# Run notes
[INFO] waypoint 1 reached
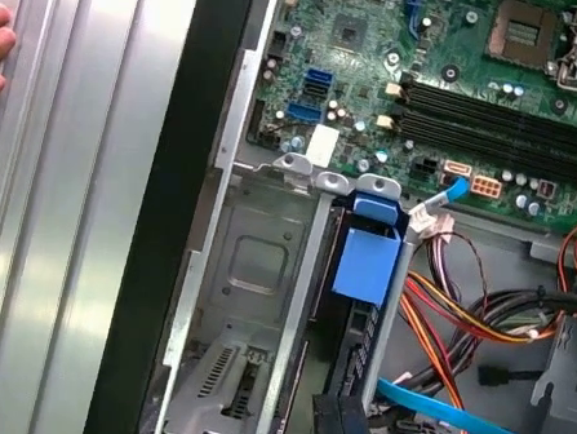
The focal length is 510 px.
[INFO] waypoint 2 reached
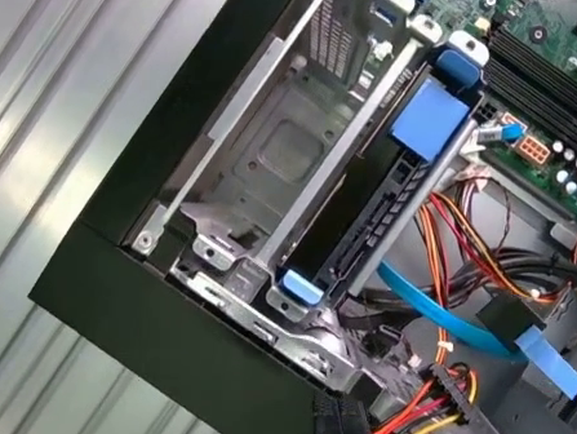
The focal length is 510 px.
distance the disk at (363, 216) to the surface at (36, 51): 28.8 cm.
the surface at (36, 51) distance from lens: 36.5 cm.
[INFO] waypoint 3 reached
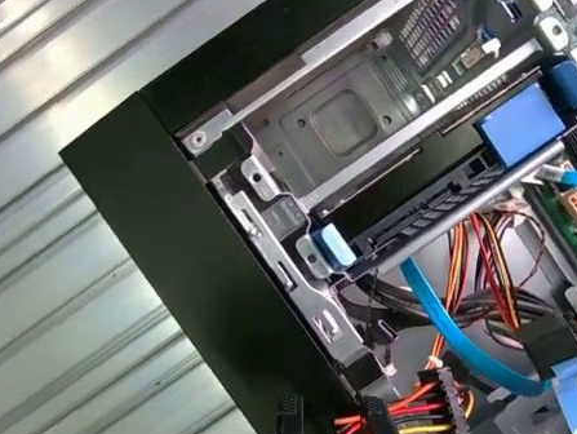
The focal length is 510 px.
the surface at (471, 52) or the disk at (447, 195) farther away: The surface at (471, 52).
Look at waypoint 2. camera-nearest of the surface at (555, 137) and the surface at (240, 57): The surface at (240, 57).
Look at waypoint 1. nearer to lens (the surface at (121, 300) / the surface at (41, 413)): The surface at (121, 300).
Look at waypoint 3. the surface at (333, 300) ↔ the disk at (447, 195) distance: 5.9 cm.
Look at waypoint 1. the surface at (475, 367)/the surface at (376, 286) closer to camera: The surface at (376, 286).
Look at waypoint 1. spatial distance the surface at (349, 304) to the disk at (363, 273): 1.5 cm.
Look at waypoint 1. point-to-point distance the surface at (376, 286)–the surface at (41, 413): 29.5 cm.
